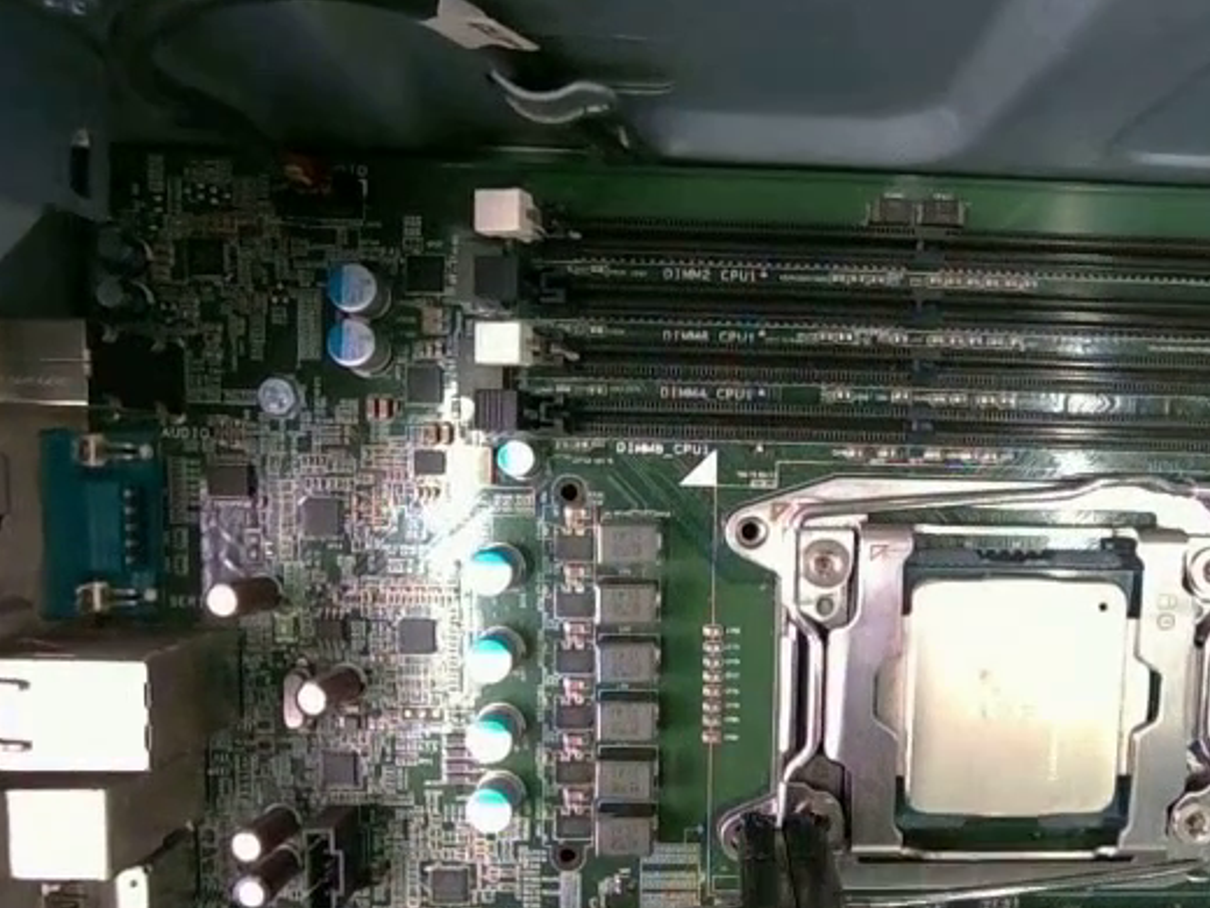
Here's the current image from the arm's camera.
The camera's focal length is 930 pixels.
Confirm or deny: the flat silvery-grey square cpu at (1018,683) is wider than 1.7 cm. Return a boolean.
true
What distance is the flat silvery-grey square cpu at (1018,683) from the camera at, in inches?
6.4
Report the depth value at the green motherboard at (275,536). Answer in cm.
16.3
